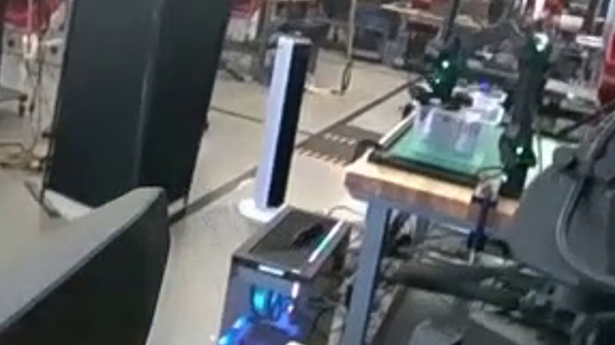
The table at pixel (451, 198) is at a depth of 167 centimetres.
Given the point at (148, 256) and the point at (166, 301), the farther one from the lens is the point at (166, 301).
The camera is separated from the point at (581, 339) by 38 centimetres.
The range from the camera to the point at (446, 136) is 199 centimetres.
distance from the point at (328, 61) to the point at (148, 256) is roughly 586 centimetres
The point at (328, 61) is farther from the camera than the point at (592, 196) by 552 centimetres.
